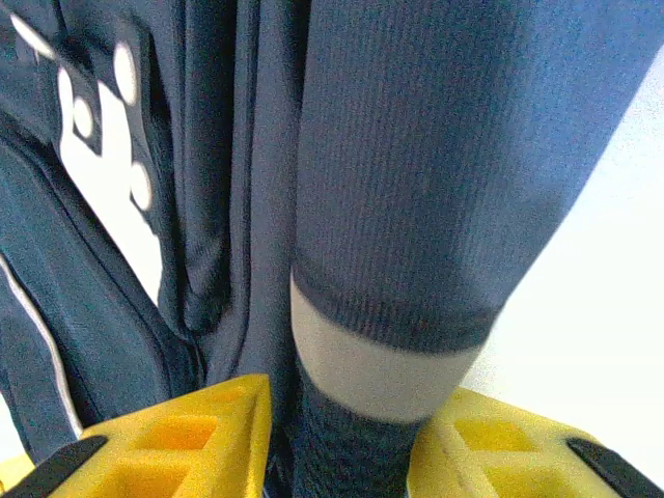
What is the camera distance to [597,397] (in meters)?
0.096

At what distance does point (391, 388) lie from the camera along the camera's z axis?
63 mm

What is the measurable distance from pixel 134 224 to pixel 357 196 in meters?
0.107

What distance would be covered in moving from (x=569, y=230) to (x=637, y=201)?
0.014m

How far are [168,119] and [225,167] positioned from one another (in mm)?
23

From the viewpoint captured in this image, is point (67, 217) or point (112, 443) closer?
point (112, 443)

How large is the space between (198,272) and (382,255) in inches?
3.06

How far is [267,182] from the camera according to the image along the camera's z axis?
3.49 inches

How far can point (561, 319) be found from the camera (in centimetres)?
9.9

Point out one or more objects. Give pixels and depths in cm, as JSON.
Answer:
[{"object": "blue strap", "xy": [415, 209], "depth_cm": 5.3}]

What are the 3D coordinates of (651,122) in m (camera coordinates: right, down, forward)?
(0.064, -0.025, 0.081)

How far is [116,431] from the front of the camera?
2.58 inches

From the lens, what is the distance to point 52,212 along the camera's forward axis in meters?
0.182

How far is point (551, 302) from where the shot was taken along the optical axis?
100 millimetres

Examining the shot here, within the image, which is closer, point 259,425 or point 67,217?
point 259,425

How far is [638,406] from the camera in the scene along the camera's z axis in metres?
0.091

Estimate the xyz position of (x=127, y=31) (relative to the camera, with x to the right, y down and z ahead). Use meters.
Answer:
(-0.054, -0.058, 0.107)

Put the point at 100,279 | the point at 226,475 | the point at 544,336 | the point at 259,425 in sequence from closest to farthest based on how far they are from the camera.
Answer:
the point at 226,475
the point at 259,425
the point at 544,336
the point at 100,279
